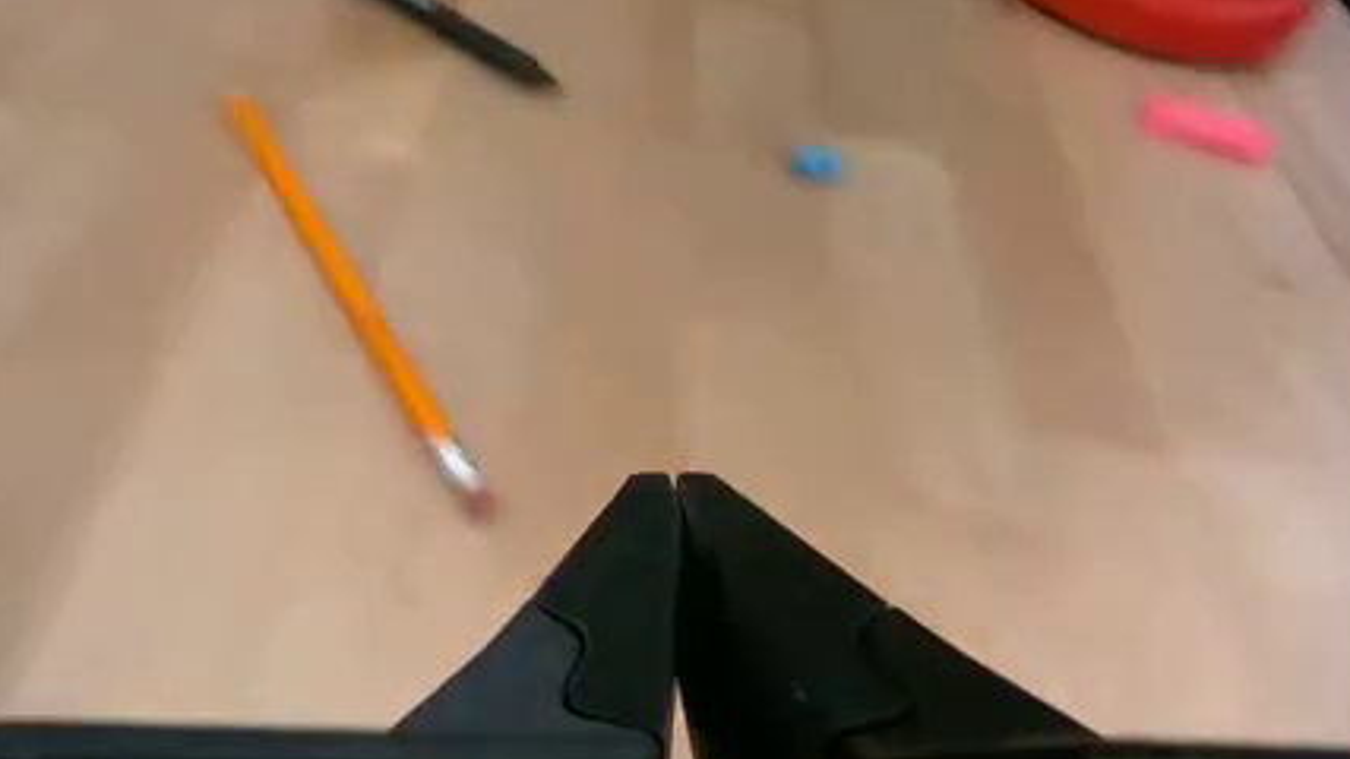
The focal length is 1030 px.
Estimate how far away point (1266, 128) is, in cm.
42.1
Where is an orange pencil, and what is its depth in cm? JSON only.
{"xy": [355, 308], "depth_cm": 29.0}
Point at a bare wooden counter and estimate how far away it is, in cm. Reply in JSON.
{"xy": [1013, 400], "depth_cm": 30.2}
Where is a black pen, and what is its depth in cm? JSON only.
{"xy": [422, 7], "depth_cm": 39.3}
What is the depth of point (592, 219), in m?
0.333
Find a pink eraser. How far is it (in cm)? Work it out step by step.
Location: (1212, 128)
Edges: (1143, 107), (1276, 149)
Size in the image = sqrt((1276 - 1143)**2 + (149 - 107)**2) = 139 px
Actual size ~ 5.3 cm
Depth = focal length * actual size / size in the image = 1030 * 5.3 / 139 = 39.3 cm
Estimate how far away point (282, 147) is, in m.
0.339
